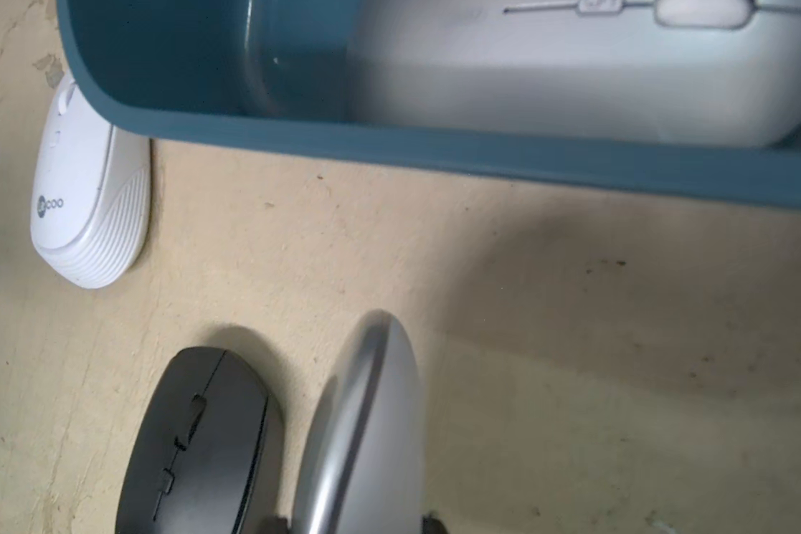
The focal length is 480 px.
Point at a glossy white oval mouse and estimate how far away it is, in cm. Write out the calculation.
Pixel: (88, 208)
Edge pixels: (34, 174), (150, 190)
Size in pixels = √((150 − 34)² + (190 − 174)²) = 117 px
Actual size ≈ 5.0 cm
Distance from the camera = focal length × actual size / size in pixels = 480 × 5.0 / 117 = 20.5 cm
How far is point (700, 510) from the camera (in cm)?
11.1
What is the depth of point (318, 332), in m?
0.168
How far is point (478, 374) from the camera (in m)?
0.138
